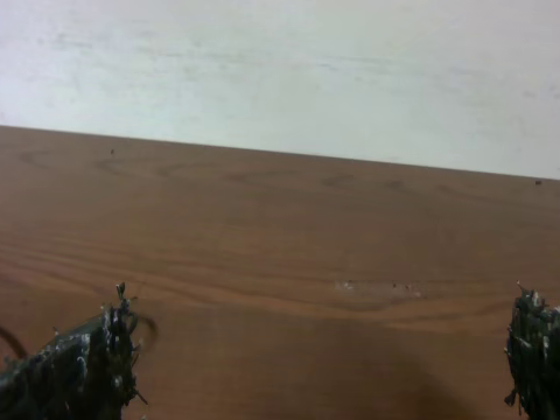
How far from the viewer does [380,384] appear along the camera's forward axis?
0.27 m

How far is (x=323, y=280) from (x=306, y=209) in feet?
0.43

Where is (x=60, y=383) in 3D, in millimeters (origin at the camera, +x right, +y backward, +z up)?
(-41, -75, -33)

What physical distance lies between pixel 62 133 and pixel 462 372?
2.220 feet

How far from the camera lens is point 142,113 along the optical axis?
619 millimetres

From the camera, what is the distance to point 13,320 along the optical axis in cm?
31.8

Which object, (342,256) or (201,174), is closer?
(342,256)

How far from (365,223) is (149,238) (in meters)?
0.24

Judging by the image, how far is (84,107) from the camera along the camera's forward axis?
0.63m

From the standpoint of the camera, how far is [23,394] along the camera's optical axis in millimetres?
68

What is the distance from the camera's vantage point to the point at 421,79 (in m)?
0.53

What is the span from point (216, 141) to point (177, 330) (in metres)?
0.38

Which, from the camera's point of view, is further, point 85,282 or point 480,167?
point 480,167

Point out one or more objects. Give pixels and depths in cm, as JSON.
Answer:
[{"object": "white wall", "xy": [316, 70], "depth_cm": 54.9}]

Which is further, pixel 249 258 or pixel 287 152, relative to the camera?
pixel 287 152

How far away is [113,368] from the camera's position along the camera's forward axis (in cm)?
9.1

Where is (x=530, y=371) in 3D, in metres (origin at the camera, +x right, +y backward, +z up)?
(0.053, -0.075, -0.034)

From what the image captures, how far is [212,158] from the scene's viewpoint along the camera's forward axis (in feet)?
1.94
